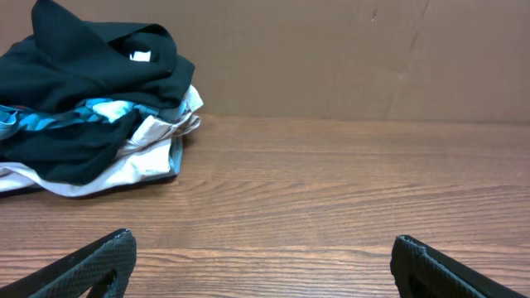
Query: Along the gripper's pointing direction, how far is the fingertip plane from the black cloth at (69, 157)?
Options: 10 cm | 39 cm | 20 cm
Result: 20 cm
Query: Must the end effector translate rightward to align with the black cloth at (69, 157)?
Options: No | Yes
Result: No
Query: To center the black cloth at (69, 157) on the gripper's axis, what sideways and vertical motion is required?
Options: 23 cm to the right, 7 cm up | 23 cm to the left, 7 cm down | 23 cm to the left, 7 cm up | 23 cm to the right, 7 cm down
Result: 23 cm to the left, 7 cm down
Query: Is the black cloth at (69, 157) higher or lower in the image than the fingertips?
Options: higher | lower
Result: higher
